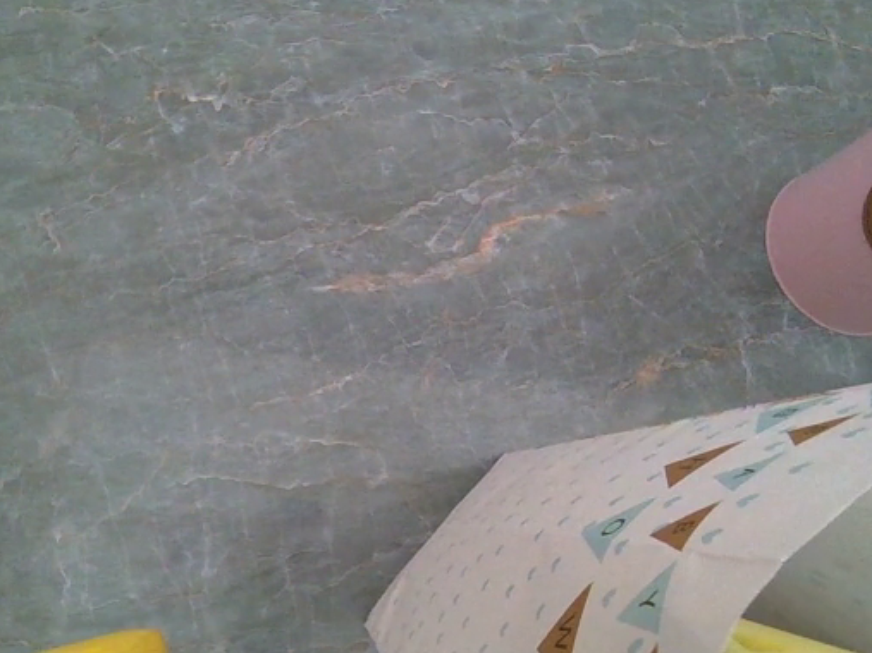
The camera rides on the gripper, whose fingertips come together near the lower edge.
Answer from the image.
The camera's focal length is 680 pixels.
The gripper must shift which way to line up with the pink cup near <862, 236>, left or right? It's right for the pink cup near <862, 236>.
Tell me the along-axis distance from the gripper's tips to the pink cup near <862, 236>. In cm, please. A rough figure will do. 27 centimetres forward.
